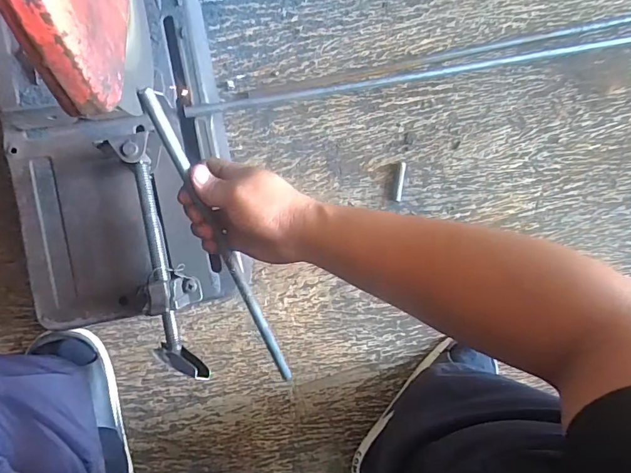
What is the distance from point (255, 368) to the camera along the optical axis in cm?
61.5

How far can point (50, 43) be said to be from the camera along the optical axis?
0.593ft

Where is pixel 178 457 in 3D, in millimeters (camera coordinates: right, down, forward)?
(-188, 302, 600)

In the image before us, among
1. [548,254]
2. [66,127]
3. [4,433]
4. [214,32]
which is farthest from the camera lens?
[214,32]

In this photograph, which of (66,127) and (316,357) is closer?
(66,127)

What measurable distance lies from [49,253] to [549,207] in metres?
0.689

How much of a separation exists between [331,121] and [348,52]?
0.341ft

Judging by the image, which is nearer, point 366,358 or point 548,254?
point 548,254

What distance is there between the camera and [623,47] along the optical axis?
2.200 feet

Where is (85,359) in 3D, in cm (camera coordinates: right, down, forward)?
(-29.7, 15.9, 56.5)

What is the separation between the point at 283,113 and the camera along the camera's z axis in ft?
2.061

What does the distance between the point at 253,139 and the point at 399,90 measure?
0.227 m

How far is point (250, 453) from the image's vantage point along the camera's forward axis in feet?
2.010

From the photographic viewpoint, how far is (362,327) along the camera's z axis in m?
0.636

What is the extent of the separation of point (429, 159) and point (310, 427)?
1.390 ft

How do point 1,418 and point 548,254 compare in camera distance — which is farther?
point 1,418

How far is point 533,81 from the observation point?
664mm

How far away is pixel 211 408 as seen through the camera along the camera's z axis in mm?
609

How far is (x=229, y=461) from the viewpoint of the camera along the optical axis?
609 mm

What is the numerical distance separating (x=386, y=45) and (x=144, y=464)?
2.236 feet

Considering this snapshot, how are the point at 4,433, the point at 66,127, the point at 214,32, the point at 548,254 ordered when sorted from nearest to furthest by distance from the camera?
the point at 548,254, the point at 4,433, the point at 66,127, the point at 214,32

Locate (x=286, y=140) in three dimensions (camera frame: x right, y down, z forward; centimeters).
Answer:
(-4.2, -13.8, 62.8)

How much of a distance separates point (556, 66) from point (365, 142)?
0.315 metres
